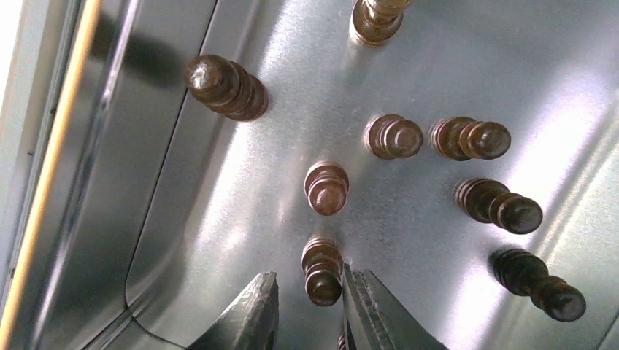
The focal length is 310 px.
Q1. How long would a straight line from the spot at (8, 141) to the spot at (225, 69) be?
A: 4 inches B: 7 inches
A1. A

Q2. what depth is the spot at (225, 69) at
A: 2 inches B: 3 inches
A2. B

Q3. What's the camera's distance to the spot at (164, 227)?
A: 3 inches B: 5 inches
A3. B

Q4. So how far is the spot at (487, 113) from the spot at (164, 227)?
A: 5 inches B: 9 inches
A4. A

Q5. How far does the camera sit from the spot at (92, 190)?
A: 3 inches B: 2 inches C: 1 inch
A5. A

